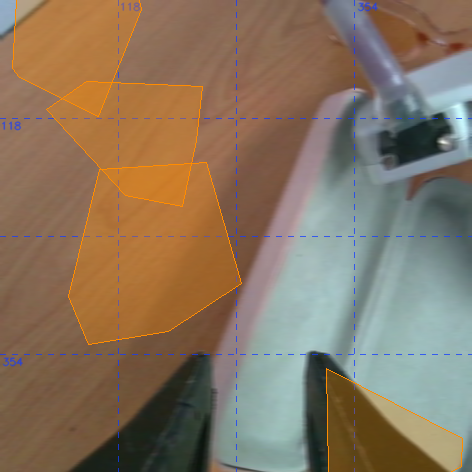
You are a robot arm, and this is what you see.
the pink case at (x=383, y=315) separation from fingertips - 125 millimeters
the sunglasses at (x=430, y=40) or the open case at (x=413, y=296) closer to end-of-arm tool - the open case
